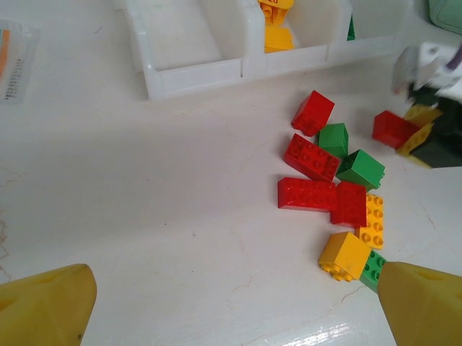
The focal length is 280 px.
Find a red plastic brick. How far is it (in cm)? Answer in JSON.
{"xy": [297, 194], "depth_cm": 30.6}
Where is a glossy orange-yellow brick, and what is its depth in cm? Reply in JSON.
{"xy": [343, 257], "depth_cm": 28.5}
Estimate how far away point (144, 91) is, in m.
0.316
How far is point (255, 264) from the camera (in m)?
0.291
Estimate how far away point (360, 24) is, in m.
0.436
